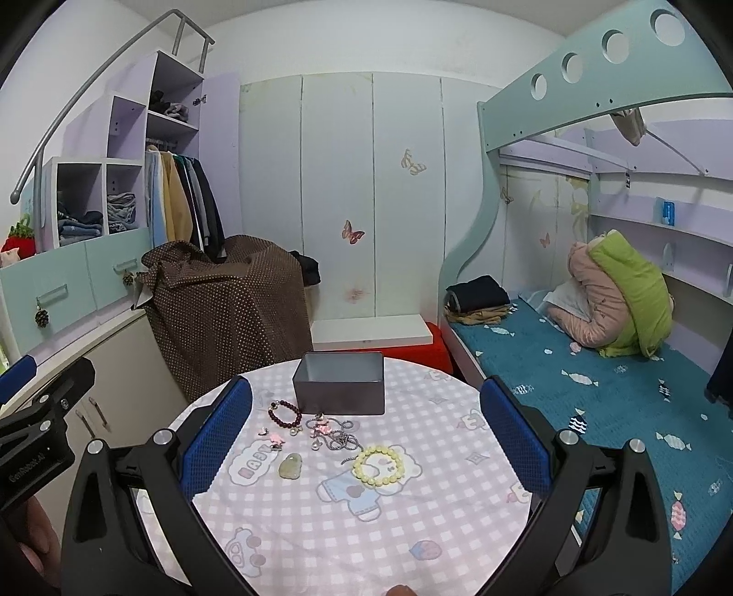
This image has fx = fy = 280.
Seen from the camera, the spot at (248, 424) lies at a depth of 1.3 feet.
From the open grey box at (339, 384) to the spot at (248, 424) it is 0.6 feet.
In this photo, of the spot at (335, 164) and the open grey box at (339, 384), the more distant one is the spot at (335, 164).
From the camera's viewpoint, the farther of the spot at (176, 278) and the spot at (538, 225) is the spot at (538, 225).
The distance of the spot at (176, 278) from the spot at (267, 167) is about 2.8 feet.
